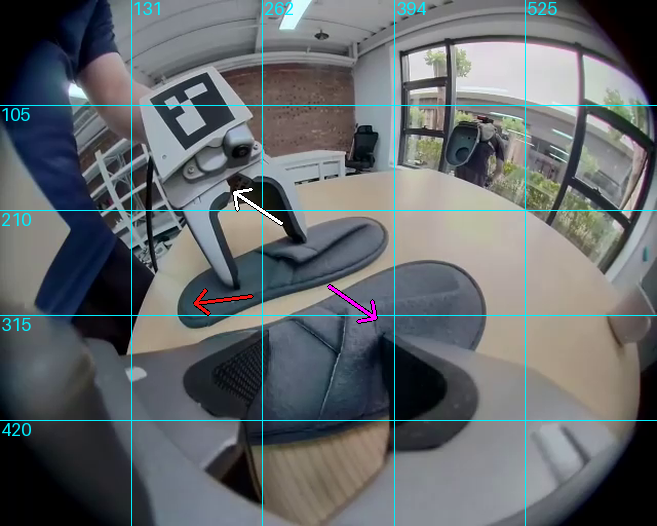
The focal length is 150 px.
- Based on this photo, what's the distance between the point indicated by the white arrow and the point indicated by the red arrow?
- Approx. 134 millimeters.
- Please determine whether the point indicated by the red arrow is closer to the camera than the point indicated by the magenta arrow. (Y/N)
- N.
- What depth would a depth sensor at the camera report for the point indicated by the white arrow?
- Approx. 161 millimeters.
